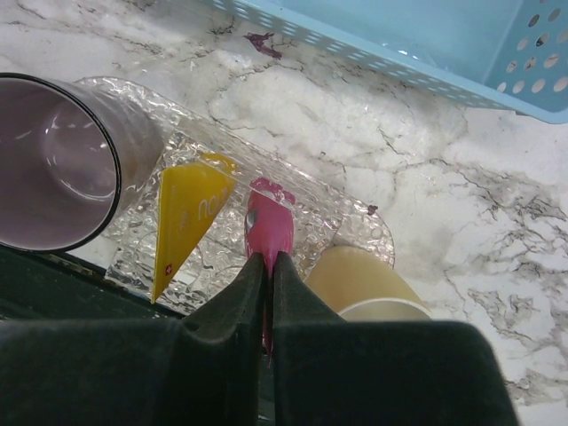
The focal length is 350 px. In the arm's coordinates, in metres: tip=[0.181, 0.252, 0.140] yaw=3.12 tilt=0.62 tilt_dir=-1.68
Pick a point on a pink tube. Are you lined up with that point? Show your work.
Pink tube: pixel (269, 222)
Spot straight below the gripper: (270, 200)
Gap right in the picture ~ -0.001 m
Gap up in the picture ~ 0.011 m, after correcting for the viewing angle (in raw pixels, the point is below the landing spot)
Picture right, in the arm's axes = (cos(yaw), sin(yaw)) = (cos(3.12), sin(3.12)) = (-1.000, 0.022)
Picture up, in the arm's axes = (-sin(yaw), cos(yaw)) = (-0.022, -1.000)
Move = gap right * picture right + gap up * picture up = -0.001 * (-1.000, 0.022) + 0.011 * (-0.022, -1.000) = (0.001, -0.011) m
Target = tip + move = (0.181, 0.252) + (0.001, -0.011) = (0.182, 0.241) m
Distance to move = sqrt(0.001**2 + (-0.011)**2) = 0.011 m
Lined up (within 0.02 m)? 0.011 < 0.02, so yes
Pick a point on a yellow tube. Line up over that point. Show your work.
Yellow tube: pixel (186, 213)
Spot straight below the gripper: (270, 200)
Gap right in the picture ~ -0.034 m
Gap up in the picture ~ 0.022 m, after correcting for the viewing angle (in raw pixels, the point is below the landing spot)
Picture right, in the arm's axes = (cos(yaw), sin(yaw)) = (cos(3.12), sin(3.12)) = (-1.000, 0.022)
Picture up, in the arm's axes = (-sin(yaw), cos(yaw)) = (-0.022, -1.000)
Move = gap right * picture right + gap up * picture up = -0.034 * (-1.000, 0.022) + 0.022 * (-0.022, -1.000) = (0.034, -0.023) m
Target = tip + move = (0.181, 0.252) + (0.034, -0.023) = (0.215, 0.229) m
Distance to move = sqrt(0.034**2 + (-0.023)**2) = 0.041 m
Already lined up (within 0.02 m)? 0.041 >= 0.02, so no
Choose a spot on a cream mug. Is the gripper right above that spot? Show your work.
Cream mug: pixel (364, 284)
Spot straight below the gripper: (270, 200)
Gap right in the picture ~ 0.052 m
Gap up in the picture ~ -0.031 m
Picture right, in the arm's axes = (cos(yaw), sin(yaw)) = (cos(3.12), sin(3.12)) = (-1.000, 0.022)
Picture up, in the arm's axes = (-sin(yaw), cos(yaw)) = (-0.022, -1.000)
Move = gap right * picture right + gap up * picture up = 0.052 * (-1.000, 0.022) + (-0.031) * (-0.022, -1.000) = (-0.051, 0.032) m
Target = tip + move = (0.181, 0.252) + (-0.051, 0.032) = (0.130, 0.284) m
Distance to move = sqrt((-0.051)**2 + 0.032**2) = 0.060 m
Lined up (within 0.02 m)? 0.060 >= 0.02, so no
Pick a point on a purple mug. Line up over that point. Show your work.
Purple mug: pixel (62, 169)
Spot straight below the gripper: (270, 200)
Gap right in the picture ~ -0.145 m
Gap up in the picture ~ 0.031 m
Picture right, in the arm's axes = (cos(yaw), sin(yaw)) = (cos(3.12), sin(3.12)) = (-1.000, 0.022)
Picture up, in the arm's axes = (-sin(yaw), cos(yaw)) = (-0.022, -1.000)
Move = gap right * picture right + gap up * picture up = -0.145 * (-1.000, 0.022) + 0.031 * (-0.022, -1.000) = (0.144, -0.034) m
Target = tip + move = (0.181, 0.252) + (0.144, -0.034) = (0.325, 0.218) m
Distance to move = sqrt(0.144**2 + (-0.034)**2) = 0.148 m
Already lined up (within 0.02 m)? 0.148 >= 0.02, so no
